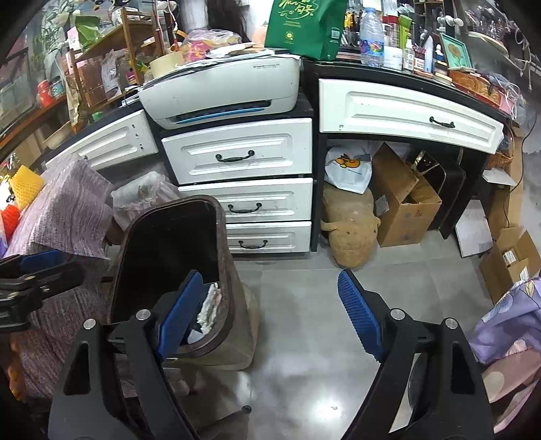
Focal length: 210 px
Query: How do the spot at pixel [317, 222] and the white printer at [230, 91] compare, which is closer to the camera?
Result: white printer at [230, 91]
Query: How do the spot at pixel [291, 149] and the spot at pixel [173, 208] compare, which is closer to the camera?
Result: spot at pixel [173, 208]
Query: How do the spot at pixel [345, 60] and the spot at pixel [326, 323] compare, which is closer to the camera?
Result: spot at pixel [345, 60]
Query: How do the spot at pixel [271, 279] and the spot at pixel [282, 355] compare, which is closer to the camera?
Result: spot at pixel [282, 355]
